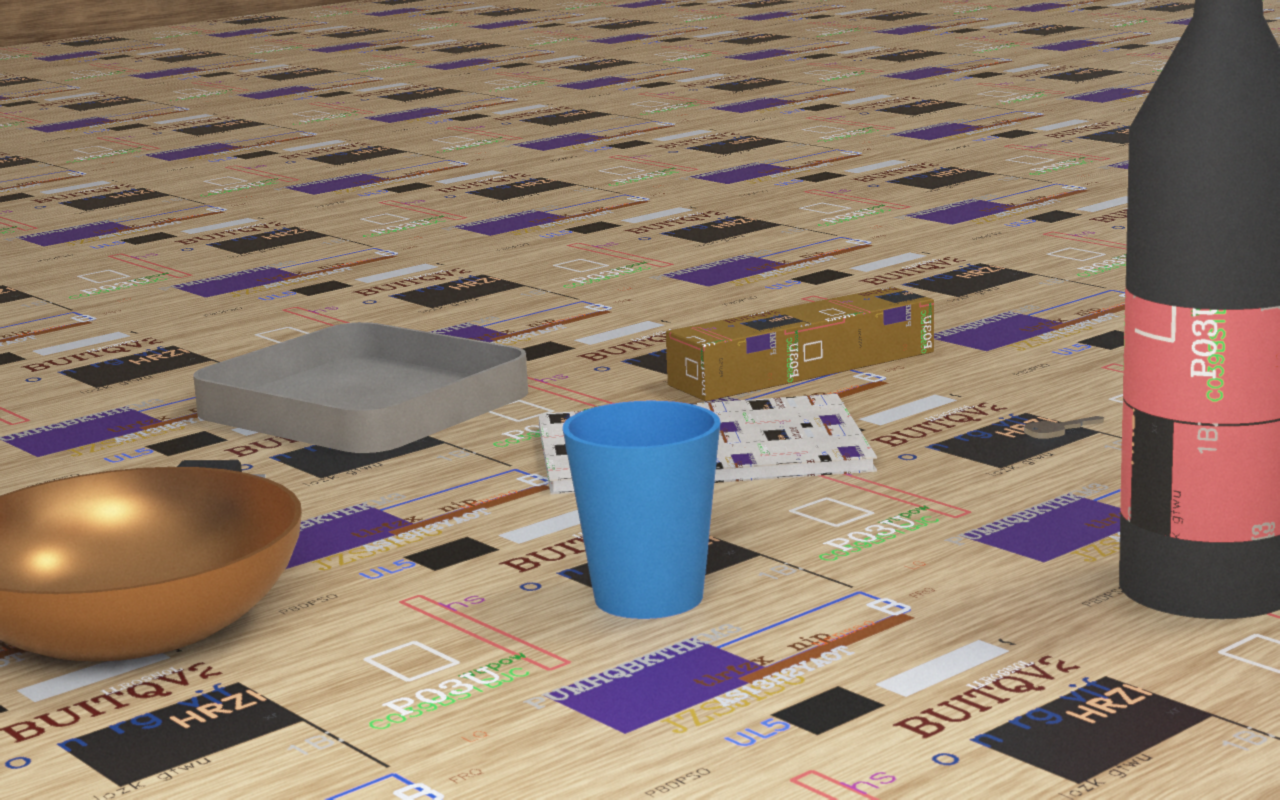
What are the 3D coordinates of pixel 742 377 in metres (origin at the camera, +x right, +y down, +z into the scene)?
(0.068, -0.015, 1.469)

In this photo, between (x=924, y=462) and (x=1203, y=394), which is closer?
(x=1203, y=394)

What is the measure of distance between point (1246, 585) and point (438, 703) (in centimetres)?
39.2

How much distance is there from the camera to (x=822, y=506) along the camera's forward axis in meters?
1.255

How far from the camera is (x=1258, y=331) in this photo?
103.6 centimetres

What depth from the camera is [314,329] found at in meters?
1.679

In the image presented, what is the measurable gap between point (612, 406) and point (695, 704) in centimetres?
19.2

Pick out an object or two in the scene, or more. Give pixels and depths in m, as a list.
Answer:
- box (799, 342): 1.486 m
- bowl (138, 549): 1.182 m

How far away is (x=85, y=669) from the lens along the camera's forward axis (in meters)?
1.076

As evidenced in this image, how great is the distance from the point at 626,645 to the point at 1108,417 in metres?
0.447

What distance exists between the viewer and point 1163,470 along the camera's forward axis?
3.507 feet

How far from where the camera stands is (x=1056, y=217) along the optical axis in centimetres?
194.4

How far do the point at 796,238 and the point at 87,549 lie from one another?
0.874m

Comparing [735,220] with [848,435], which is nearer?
[848,435]

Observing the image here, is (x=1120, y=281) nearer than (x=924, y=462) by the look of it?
No

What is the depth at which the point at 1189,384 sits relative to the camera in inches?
41.29

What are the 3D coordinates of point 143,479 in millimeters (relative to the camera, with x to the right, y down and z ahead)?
(-266, 43, 1191)

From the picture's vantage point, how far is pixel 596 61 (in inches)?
116.94
